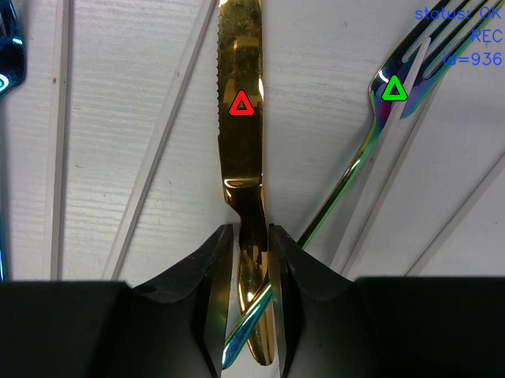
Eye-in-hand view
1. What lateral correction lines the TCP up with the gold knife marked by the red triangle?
0.4 cm to the left.
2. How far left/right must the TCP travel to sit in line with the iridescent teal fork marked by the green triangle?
5.9 cm to the right.
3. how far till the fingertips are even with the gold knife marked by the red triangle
About 2.7 cm.
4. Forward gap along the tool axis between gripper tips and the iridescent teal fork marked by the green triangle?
About 3.2 cm.
